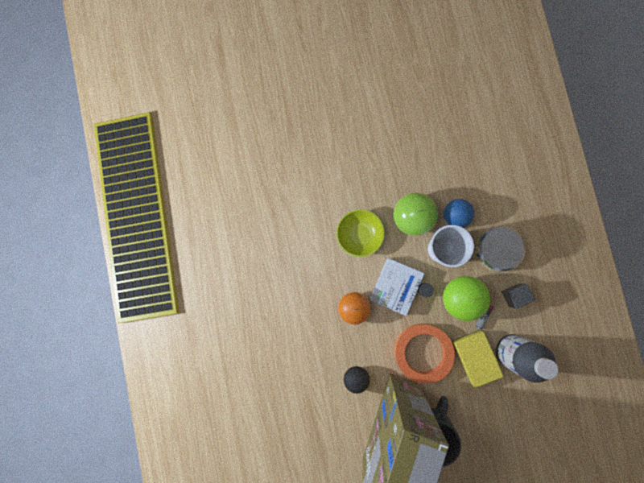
### Which would the camera see as farther away: the box at column 404, row 438 or the point at column 362, row 253?
The point at column 362, row 253.

### checking depth order, the keyboard at column 135, row 218 or the point at column 522, row 339 nearer the camera?
The point at column 522, row 339.

### The sponge at column 477, row 358 — depth? I need it in inches. A rough figure will do.
31 inches.

### Verify: the point at column 161, row 249 has smaller depth from the camera than the point at column 377, row 455.
Nope.

### Determine whether the point at column 104, row 265 or the point at column 462, row 337 is closer to the camera.
The point at column 462, row 337.

### Based on this photo, what's the distance between the sponge at column 477, row 358 and the box at column 404, row 438? I need it in inches. A rough figure will do.
13 inches.

### Quick one: depth of the point at column 443, row 403? I need it in inches. A rough figure will do.
30 inches.

### Calculate the distance from the point at column 443, row 403 to the keyboard at column 135, row 218. I need it in inches. A rough figure will do.
28 inches.

